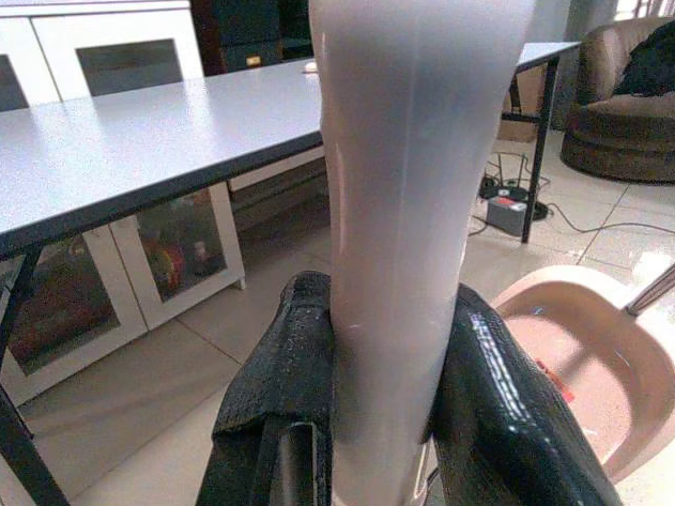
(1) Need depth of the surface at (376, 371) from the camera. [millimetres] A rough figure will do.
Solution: approx. 70 mm
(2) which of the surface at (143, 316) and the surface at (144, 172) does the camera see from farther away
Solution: the surface at (143, 316)
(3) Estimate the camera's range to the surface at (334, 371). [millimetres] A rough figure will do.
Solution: approx. 69 mm
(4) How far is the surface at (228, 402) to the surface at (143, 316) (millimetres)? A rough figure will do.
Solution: approx. 1260 mm
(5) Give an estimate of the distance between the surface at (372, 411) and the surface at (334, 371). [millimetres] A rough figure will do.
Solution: approx. 12 mm
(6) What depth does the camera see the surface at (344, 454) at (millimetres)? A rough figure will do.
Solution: approx. 83 mm
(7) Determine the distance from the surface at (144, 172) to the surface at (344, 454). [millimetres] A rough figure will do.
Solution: approx. 444 mm
